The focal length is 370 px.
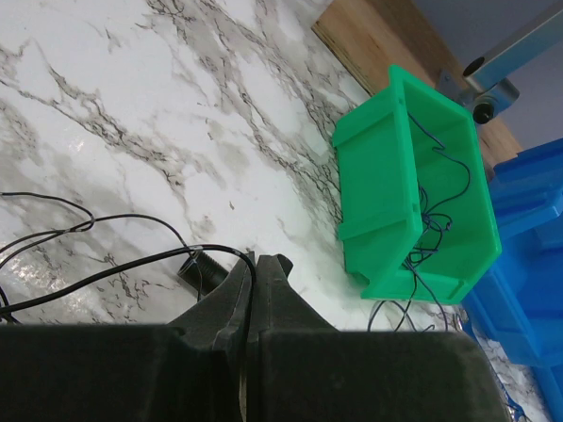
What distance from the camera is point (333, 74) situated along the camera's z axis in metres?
0.382

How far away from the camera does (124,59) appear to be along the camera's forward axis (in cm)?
24.7

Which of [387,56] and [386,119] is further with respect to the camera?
[387,56]

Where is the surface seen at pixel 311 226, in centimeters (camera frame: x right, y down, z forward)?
(2.5, 1.3, 30.2)

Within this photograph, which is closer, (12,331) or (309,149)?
(12,331)

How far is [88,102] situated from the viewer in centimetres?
22.4

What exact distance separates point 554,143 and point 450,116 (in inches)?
7.18

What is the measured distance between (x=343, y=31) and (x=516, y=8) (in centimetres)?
29.3

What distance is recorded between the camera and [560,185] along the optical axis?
33.9cm

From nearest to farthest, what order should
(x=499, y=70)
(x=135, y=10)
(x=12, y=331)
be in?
(x=12, y=331)
(x=135, y=10)
(x=499, y=70)

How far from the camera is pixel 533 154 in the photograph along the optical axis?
447 millimetres

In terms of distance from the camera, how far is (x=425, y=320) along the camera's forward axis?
13.94 inches

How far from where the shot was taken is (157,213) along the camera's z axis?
0.753 feet

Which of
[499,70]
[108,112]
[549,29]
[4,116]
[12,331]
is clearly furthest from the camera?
[499,70]

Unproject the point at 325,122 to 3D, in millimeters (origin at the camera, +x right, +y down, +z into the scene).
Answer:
(42, -83, 352)

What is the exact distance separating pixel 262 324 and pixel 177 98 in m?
0.224

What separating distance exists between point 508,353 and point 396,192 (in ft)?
0.804

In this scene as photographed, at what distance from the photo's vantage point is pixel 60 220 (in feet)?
0.643

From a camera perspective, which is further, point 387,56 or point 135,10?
point 387,56

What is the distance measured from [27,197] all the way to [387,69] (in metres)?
0.380

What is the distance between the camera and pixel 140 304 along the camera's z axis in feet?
0.680

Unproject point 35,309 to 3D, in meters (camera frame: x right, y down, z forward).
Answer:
(-0.122, 0.049, 0.178)

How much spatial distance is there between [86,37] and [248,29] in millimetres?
141
